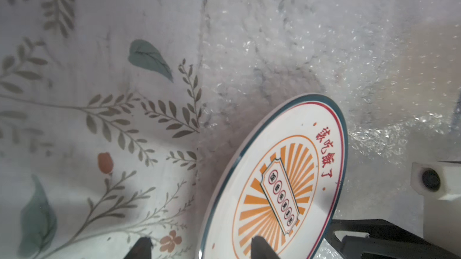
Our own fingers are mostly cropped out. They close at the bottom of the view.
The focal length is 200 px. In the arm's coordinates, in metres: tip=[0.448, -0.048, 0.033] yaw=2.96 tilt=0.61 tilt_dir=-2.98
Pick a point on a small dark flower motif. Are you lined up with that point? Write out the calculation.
Small dark flower motif: at (171, 240)
Where the gripper would land, going straight down: (183, 217)
Error right in the picture ≈ -0.008 m
Error up in the picture ≈ -0.011 m
Picture right, in the arm's axes = (cos(yaw), sin(yaw)) = (cos(2.96), sin(2.96)) = (-0.984, 0.181)
Picture up, in the arm's axes = (-sin(yaw), cos(yaw)) = (-0.181, -0.984)
Move = error right × picture right + error up × picture up = -0.008 × (-0.984, 0.181) + (-0.011) × (-0.181, -0.984) = (0.010, 0.009) m
New position = tip + move = (0.448, -0.048) + (0.010, 0.009) = (0.458, -0.039) m
Distance to move = √(0.010² + 0.009²) = 0.013 m
Lined up (within 0.02 m)? 0.013 < 0.02, so yes
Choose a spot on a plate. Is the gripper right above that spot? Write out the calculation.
Plate: at (276, 196)
Where the gripper would land, going straight down: (183, 217)
Error right in the picture ≈ 0.081 m
Error up in the picture ≈ -0.013 m, ignoring height (the point only appears above the landing spot because of the viewpoint)
Picture right, in the arm's axes = (cos(yaw), sin(yaw)) = (cos(2.96), sin(2.96)) = (-0.984, 0.181)
Picture up, in the arm's axes = (-sin(yaw), cos(yaw)) = (-0.181, -0.984)
Move = error right × picture right + error up × picture up = 0.081 × (-0.984, 0.181) + (-0.013) × (-0.181, -0.984) = (-0.077, 0.027) m
New position = tip + move = (0.448, -0.048) + (-0.077, 0.027) = (0.371, -0.021) m
Distance to move = √((-0.077)² + 0.027²) = 0.082 m
Lined up (within 0.02 m)? 0.082 ≥ 0.02, so no
